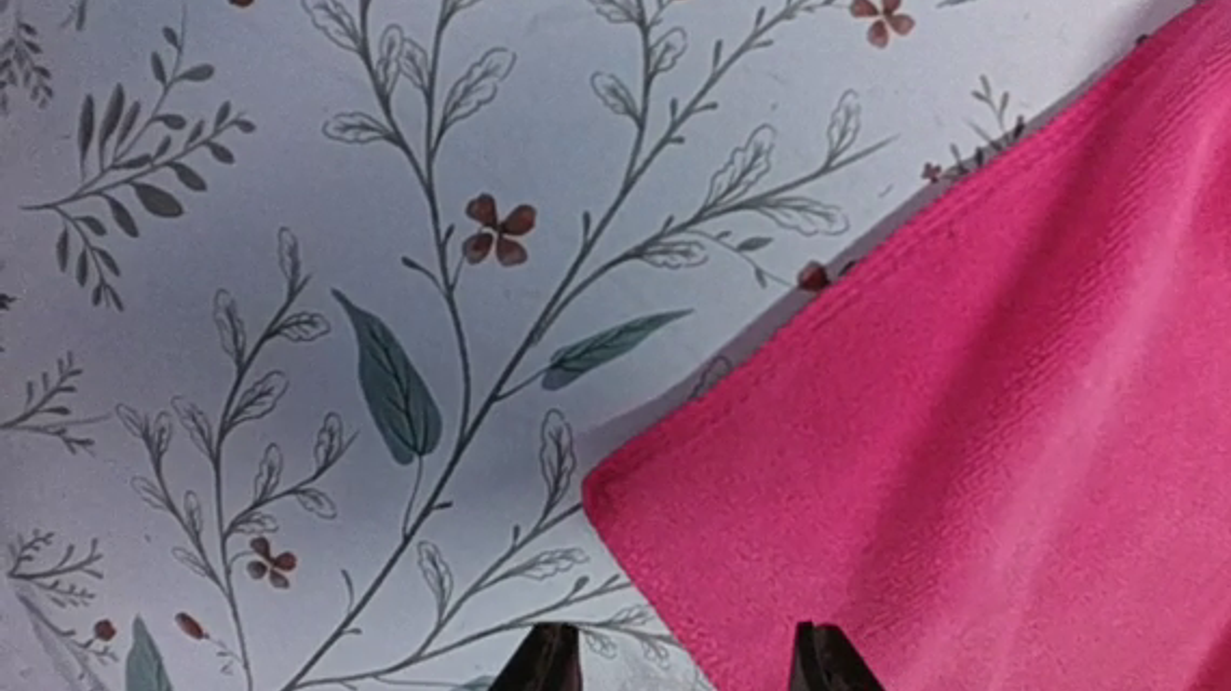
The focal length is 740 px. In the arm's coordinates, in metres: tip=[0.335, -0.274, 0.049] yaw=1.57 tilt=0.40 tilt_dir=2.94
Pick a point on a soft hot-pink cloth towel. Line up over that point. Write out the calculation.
Soft hot-pink cloth towel: pixel (1063, 454)
Spot straight below the gripper: (669, 545)
Error right in the picture ≈ 0.084 m
Error up in the picture ≈ 0.012 m
Picture right, in the arm's axes = (cos(yaw), sin(yaw)) = (cos(1.57), sin(1.57)) = (0.001, 1.000)
Picture up, in the arm's axes = (-sin(yaw), cos(yaw)) = (-1.000, 0.001)
Move = error right × picture right + error up × picture up = 0.084 × (0.001, 1.000) + 0.012 × (-1.000, 0.001) = (-0.012, 0.084) m
New position = tip + move = (0.335, -0.274) + (-0.012, 0.084) = (0.323, -0.190) m
Distance to move = √((-0.012)² + 0.084²) = 0.085 m
Lined up before the move (within 0.02 m)? 0.085 ≥ 0.02, so no
